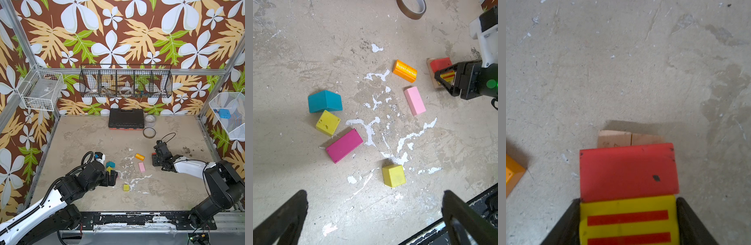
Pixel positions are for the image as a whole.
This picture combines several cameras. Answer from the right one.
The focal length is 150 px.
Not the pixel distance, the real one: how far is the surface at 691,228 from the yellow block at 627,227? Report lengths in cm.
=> 3.3 cm.
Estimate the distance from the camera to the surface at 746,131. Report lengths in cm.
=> 12.9 cm.
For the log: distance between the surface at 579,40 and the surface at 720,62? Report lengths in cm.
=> 13.1 cm.
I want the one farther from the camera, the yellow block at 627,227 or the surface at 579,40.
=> The surface at 579,40.
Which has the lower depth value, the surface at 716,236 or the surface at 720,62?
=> The surface at 716,236.
